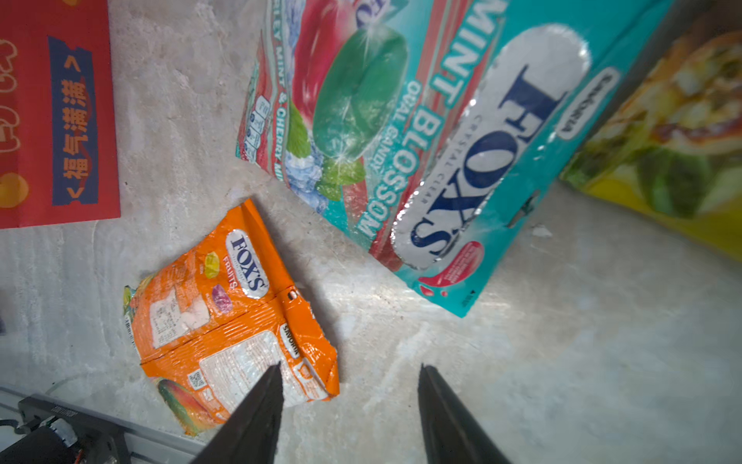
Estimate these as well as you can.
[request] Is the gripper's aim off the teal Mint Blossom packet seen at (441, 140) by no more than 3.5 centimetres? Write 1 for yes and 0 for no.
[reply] 0
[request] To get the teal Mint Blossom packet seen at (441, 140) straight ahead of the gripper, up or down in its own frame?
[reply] up
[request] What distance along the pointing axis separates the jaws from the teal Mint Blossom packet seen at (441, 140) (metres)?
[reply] 0.045 metres
